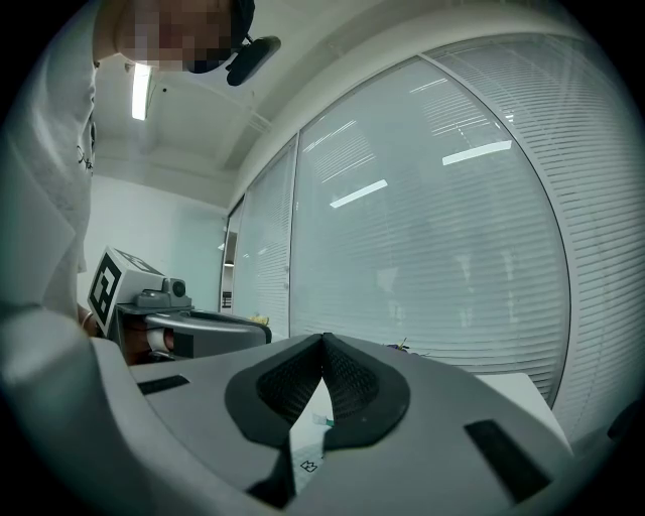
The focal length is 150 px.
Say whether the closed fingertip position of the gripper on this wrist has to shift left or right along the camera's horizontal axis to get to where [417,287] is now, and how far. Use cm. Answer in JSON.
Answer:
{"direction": "right", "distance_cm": 29.1}

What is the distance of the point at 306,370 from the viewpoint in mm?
83

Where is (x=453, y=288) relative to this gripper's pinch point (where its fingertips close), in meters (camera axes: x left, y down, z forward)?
(-0.367, 0.031, 0.240)

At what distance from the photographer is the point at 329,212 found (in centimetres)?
70.3

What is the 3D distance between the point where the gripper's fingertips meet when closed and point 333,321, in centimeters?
53.9

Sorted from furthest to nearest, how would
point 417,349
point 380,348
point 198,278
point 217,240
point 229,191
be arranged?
point 229,191 → point 217,240 → point 198,278 → point 417,349 → point 380,348

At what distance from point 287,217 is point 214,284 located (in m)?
1.98

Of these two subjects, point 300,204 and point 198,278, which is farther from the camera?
point 198,278

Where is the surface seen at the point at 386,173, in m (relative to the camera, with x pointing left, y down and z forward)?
(-0.244, -0.331, 0.526)

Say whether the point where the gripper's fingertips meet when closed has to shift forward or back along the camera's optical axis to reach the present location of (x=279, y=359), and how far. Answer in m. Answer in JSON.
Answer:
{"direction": "back", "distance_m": 0.037}

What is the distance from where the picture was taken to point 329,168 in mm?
751

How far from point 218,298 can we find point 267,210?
1.81 metres

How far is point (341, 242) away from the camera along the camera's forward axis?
0.63 meters

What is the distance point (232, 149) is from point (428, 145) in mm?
2863

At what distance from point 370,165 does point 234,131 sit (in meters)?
2.48

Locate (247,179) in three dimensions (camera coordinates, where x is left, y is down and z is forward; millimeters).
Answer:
(1030, -1060, 1794)

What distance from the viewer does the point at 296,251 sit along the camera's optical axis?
0.83m

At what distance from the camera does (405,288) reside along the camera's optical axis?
44.0 centimetres

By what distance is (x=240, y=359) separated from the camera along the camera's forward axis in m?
0.06

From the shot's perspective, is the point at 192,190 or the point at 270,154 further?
the point at 192,190

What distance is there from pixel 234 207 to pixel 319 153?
6.163 ft

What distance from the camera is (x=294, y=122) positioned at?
1.17 m

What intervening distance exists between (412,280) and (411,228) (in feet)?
0.55

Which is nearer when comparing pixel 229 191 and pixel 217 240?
pixel 217 240

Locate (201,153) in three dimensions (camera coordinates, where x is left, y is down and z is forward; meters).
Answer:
(2.272, -1.942, 2.023)

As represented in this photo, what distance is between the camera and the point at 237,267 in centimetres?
147.6

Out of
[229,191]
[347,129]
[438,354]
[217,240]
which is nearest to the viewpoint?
[438,354]
